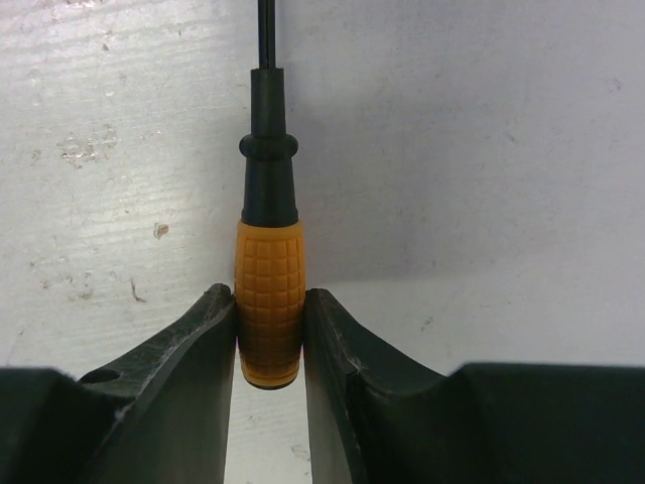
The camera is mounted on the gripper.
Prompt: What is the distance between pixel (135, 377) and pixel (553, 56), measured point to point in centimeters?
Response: It's about 14.1 cm.

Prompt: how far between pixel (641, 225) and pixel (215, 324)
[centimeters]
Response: It's about 15.5 cm.

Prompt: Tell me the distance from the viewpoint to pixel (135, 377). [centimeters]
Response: Pixel (135, 377) sits about 6.9 cm away.

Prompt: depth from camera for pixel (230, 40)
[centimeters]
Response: About 12.1 cm from the camera.

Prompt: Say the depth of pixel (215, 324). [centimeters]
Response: About 10.1 cm from the camera.

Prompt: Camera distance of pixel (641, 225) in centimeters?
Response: Close to 16.6 cm.

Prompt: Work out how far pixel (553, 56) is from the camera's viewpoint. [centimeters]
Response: Approximately 13.5 cm.

